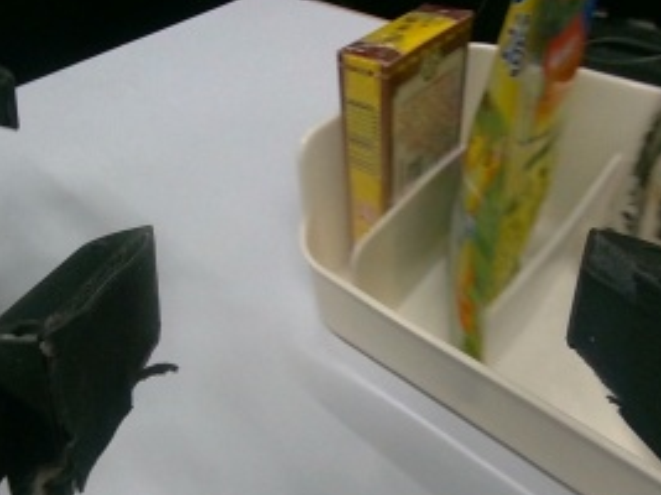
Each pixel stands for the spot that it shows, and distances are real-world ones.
The straight-line distance between pixel x=491, y=318 and pixel x=142, y=285 is 13.8 centimeters.
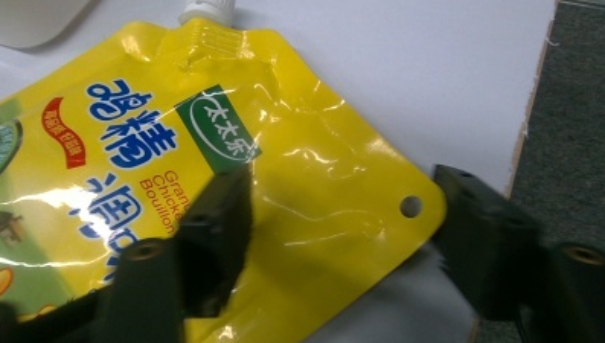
The straight-line distance between pixel x=224, y=241 and pixel x=447, y=282 is 7.2 centimeters.
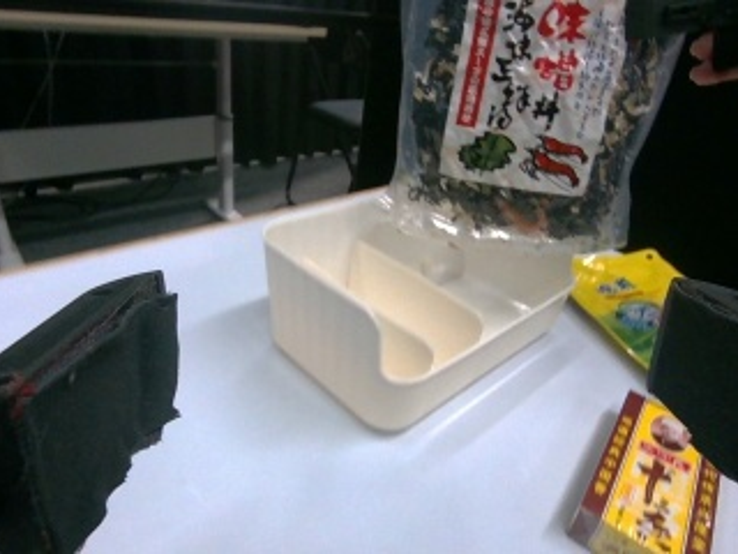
The straight-line distance between pixel x=176, y=532 and pixel x=720, y=70 is 41.1 centimeters.
